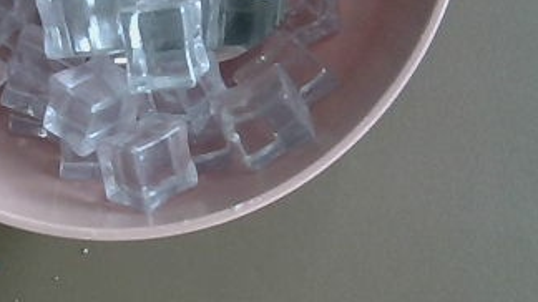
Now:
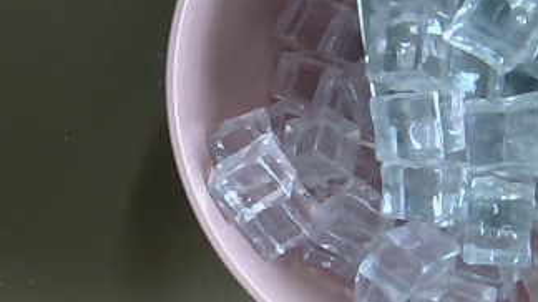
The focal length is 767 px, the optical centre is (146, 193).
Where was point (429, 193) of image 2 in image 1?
[83, 21]
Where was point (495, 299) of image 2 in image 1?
[187, 134]
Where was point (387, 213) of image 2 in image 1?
[50, 53]
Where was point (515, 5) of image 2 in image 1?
out of view
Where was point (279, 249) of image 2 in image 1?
out of view
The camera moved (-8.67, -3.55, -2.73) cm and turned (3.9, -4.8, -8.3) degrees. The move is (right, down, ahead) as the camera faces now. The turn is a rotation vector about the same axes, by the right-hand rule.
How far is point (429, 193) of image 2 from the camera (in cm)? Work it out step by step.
Match in image 1: (83, 21)
Lens distortion: small
Without the rotation = (83, 21) rotated by (-3.9, 4.8, 8.3) degrees = (169, 73)
Parallax in x = 169 - 429 = -260 px
Pixels from centre = 169 - 146 = 23 px
Depth = (focal length * move right - pixels from centre * move ahead) / parallax = (767 * (-8.67) - 23 * (-2.73)) / (-260) = (-6649.89 - (-62.79)) / (-260) = -6587.1 / (-260) = 25.3 cm
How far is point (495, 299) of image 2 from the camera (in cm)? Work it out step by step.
Match in image 1: (187, 134)
Lens distortion: small
Without the rotation = (187, 134) rotated by (-3.9, 4.8, 8.3) degrees = (256, 197)
Parallax in x = 256 - 495 = -239 px
Pixels from centre = 256 - 146 = 110 px
Depth = (focal length * move right - pixels from centre * move ahead) / parallax = (767 * (-8.67) - 110 * (-2.73)) / (-239) = (-6649.89 - (-300.3)) / (-239) = -6349.59 / (-239) = 26.6 cm
